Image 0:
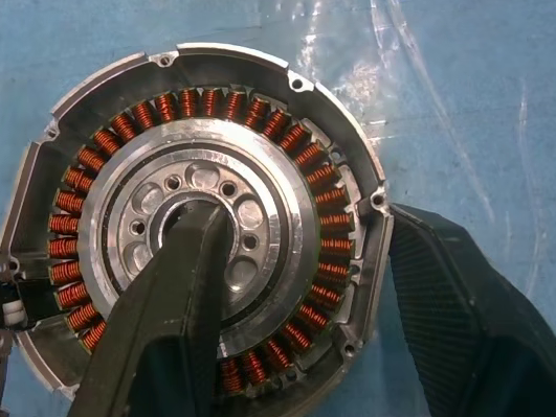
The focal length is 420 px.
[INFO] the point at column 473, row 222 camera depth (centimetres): 11.4
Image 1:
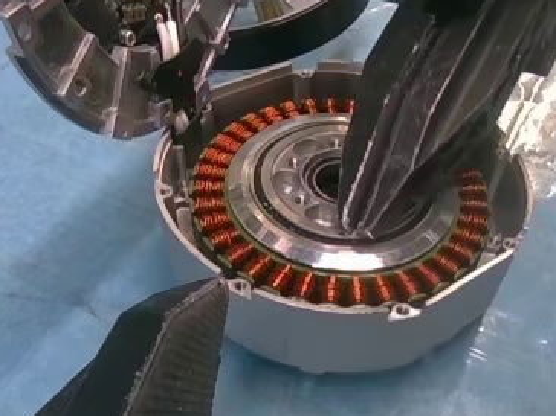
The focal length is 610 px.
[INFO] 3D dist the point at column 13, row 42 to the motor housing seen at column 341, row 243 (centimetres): 7.4
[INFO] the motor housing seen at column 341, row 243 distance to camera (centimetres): 13.7
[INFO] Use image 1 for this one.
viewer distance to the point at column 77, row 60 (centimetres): 11.7
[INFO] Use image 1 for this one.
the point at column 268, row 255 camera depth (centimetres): 13.5
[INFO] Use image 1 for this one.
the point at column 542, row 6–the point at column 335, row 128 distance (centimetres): 5.9
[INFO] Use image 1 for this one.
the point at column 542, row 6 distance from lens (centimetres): 13.3
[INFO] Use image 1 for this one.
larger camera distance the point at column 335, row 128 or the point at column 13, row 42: point at column 335, row 128
